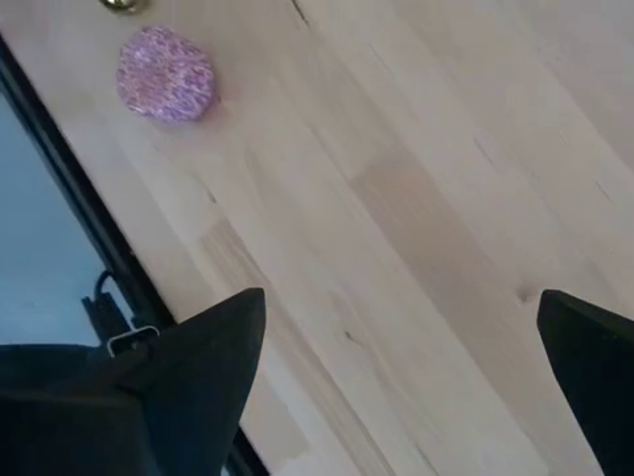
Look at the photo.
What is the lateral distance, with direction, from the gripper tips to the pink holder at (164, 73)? Left 15 cm.
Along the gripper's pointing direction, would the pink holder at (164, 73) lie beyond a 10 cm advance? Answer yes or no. Yes.
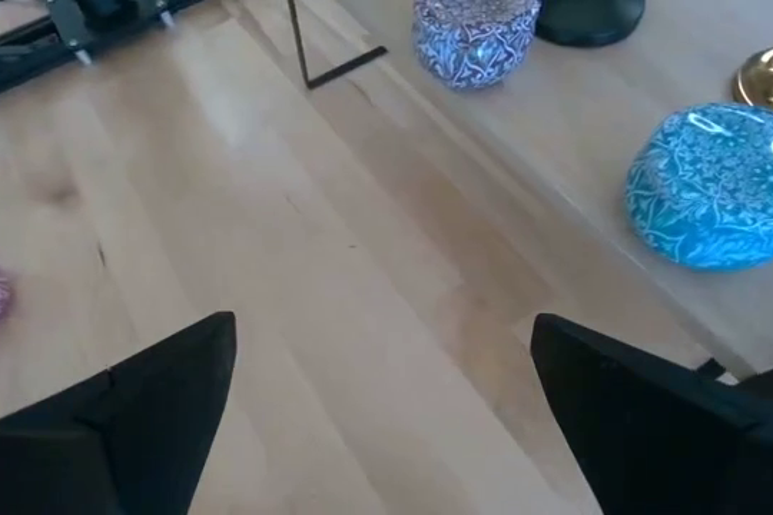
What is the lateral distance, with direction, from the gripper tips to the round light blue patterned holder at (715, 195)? Right 12 cm.
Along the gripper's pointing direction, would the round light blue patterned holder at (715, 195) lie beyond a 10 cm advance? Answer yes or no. No.
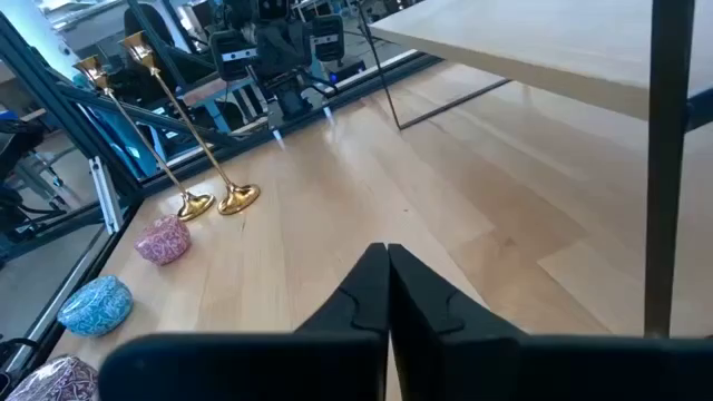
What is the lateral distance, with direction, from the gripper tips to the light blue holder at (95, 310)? Left 28 cm.
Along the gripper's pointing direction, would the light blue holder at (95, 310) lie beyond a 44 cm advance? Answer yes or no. No.
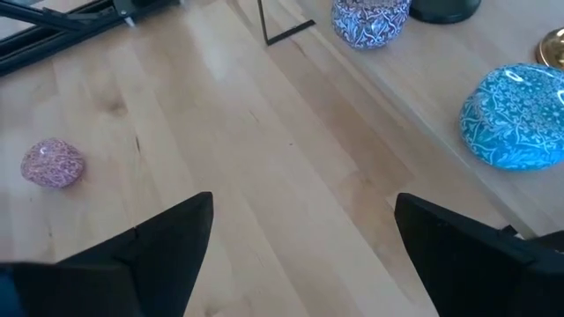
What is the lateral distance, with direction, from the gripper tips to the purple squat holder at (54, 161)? Left 30 cm.
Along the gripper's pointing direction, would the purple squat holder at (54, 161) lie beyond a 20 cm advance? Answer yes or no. Yes.
